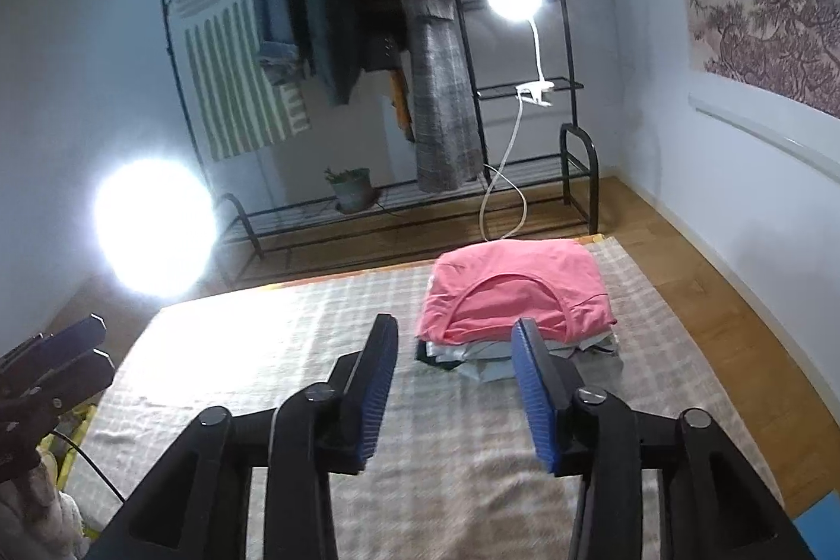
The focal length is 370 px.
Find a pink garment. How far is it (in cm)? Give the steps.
Pixel: (484, 286)
Edges: (427, 292), (605, 290)
Size in the image = sqrt((605 - 427)^2 + (292 - 290)^2) = 178 px
Physical size: about 25.4 cm
Distance = focal length * physical size / size in the image = 370 * 25.4 / 178 = 52.8 cm
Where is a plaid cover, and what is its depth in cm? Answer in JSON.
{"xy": [455, 500], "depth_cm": 31.6}
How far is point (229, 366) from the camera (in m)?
0.543
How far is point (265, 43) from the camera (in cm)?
78.1
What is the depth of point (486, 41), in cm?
131.9
